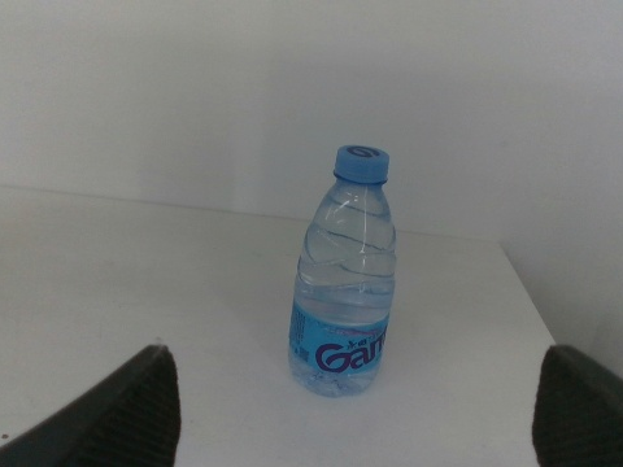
Camera-to-point at (125,410) range?
A) 3.7in B) 33.4in C) 7.6in D) 16.0in

A) 3.7in

I'd like the distance from the camera to the point at (588,323).
A) 15.8in B) 27.5in

B) 27.5in

Need depth of the point at (589,75) from the camera.
A) 5.7in B) 22.6in C) 11.4in

B) 22.6in

